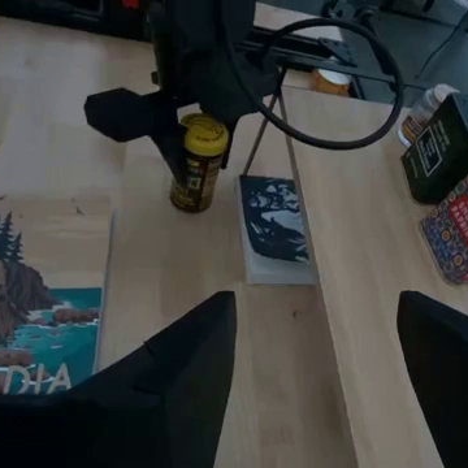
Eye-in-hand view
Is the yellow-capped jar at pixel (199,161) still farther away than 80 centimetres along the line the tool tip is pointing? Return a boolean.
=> false
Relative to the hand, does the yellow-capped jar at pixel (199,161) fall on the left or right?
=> left
